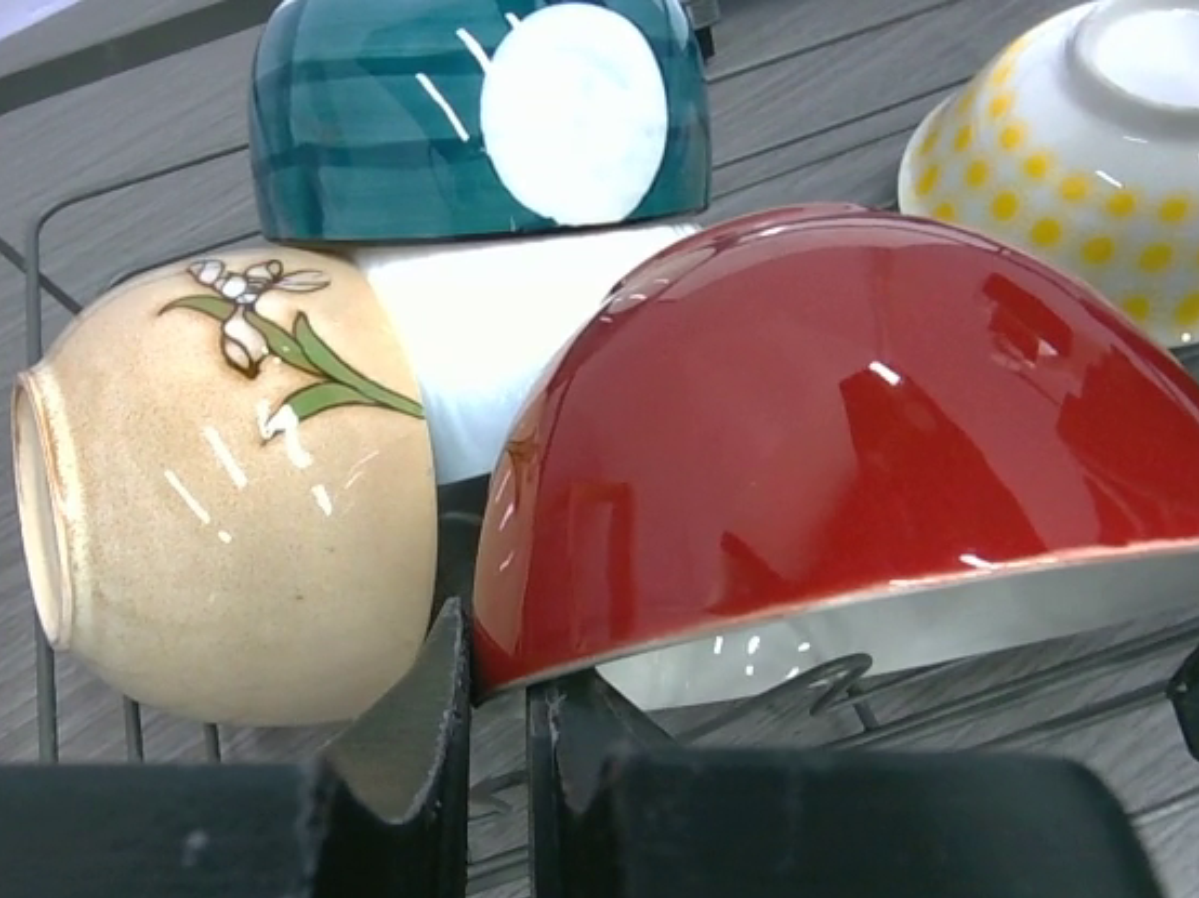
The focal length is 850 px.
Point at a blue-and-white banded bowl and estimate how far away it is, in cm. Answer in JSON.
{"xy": [397, 128], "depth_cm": 17.1}
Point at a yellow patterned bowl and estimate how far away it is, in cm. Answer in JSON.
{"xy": [1070, 152], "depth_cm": 22.3}
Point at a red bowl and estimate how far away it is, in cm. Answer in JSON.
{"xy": [849, 433], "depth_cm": 9.8}
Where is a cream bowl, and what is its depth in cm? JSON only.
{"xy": [243, 542], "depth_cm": 15.8}
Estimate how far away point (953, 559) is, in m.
0.089
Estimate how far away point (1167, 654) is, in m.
0.231
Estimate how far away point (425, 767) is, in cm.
8.1
